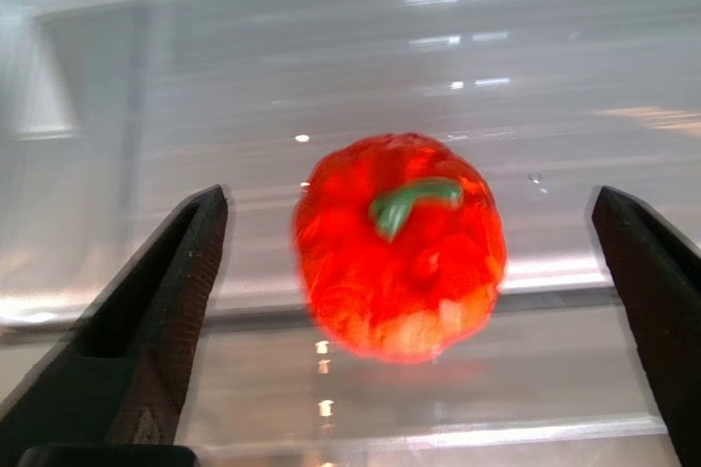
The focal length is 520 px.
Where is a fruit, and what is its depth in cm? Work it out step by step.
Location: (400, 249)
Endpoints: (298, 267), (502, 229)
Apparent span = √((502 − 298)² + (267 − 229)²) = 208 px
Actual span ≈ 7.1 cm
Distance = focal length × actual span ÷ apparent span = 520 × 7.1 ÷ 208 = 17.8 cm
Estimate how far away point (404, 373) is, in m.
0.267
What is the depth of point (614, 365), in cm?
26.0
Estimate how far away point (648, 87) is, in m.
0.224
